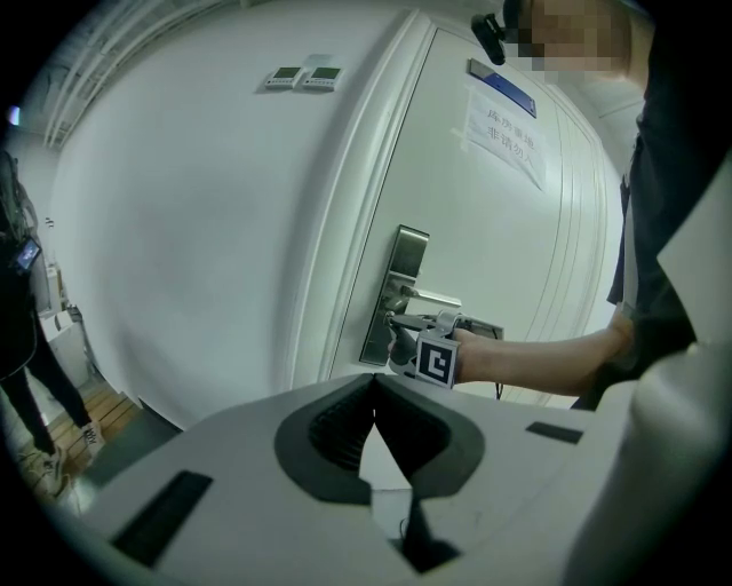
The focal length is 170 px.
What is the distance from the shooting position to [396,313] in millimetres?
405

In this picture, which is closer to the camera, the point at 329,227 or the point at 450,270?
the point at 329,227

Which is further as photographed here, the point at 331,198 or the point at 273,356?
the point at 273,356

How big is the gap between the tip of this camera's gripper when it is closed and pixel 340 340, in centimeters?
32.4

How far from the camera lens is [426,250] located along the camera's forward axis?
15.30 inches

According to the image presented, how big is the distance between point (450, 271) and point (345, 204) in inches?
11.50

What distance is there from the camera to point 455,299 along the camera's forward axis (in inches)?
16.58

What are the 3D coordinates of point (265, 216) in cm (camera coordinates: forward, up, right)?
(33.4, 16.5, -23.4)

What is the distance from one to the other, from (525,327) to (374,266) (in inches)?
22.15

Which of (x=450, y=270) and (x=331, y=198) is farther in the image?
(x=450, y=270)

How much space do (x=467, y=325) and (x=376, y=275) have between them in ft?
0.716

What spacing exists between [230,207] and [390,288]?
0.432 meters

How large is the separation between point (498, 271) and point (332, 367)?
52.6 cm

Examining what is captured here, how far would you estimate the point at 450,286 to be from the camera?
413 millimetres

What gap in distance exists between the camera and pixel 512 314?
0.450m

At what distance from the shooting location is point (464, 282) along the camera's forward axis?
413 mm

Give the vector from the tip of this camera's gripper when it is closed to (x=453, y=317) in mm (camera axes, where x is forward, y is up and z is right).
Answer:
(129, 13, 115)

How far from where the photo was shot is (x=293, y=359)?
1.277ft

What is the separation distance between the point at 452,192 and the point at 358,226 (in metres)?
0.247

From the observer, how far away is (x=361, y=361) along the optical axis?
42.8 centimetres

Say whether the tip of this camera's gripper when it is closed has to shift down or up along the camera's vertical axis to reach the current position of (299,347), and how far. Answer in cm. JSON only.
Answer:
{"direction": "down", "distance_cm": 8.4}

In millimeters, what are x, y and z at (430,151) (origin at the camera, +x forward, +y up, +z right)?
(340, 340, 147)

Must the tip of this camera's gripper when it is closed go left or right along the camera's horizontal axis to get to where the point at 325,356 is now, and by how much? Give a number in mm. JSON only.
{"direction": "left", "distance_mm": 123}

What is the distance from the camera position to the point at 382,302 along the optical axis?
0.394m

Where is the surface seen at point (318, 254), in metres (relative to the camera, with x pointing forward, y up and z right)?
(0.349, 0.076, -0.109)
